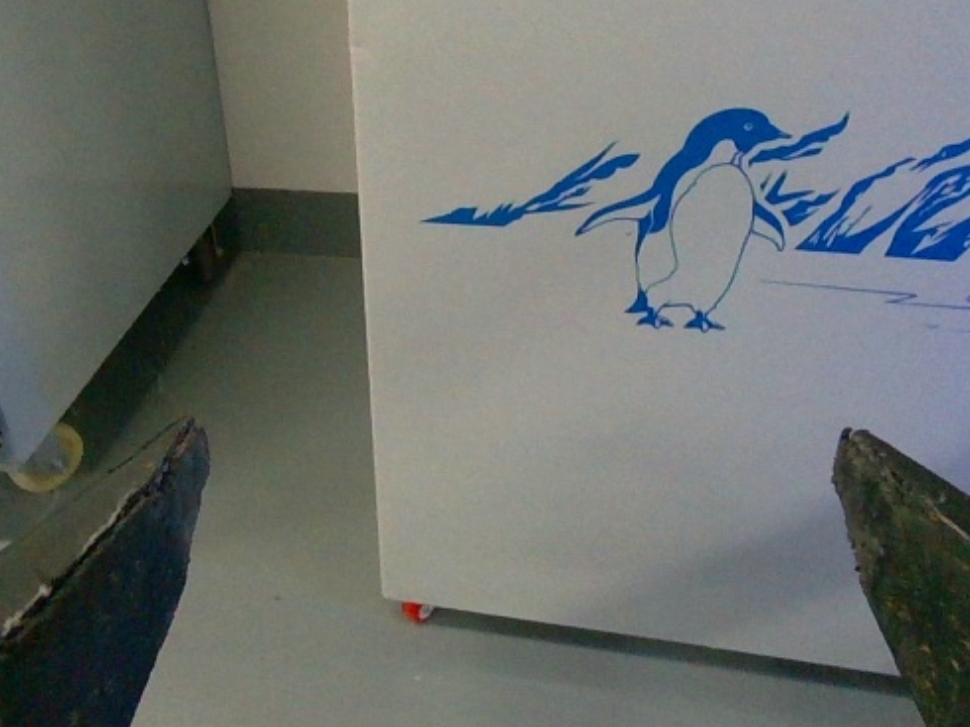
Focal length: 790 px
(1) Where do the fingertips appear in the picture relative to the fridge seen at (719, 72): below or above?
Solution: below
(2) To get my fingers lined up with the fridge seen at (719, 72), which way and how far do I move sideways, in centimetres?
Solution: right by 11.3
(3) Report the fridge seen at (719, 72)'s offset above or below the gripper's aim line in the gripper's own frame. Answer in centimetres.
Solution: down by 2.4
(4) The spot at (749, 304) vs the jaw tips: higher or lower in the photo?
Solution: higher
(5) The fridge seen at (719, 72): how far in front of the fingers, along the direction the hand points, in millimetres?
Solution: 277
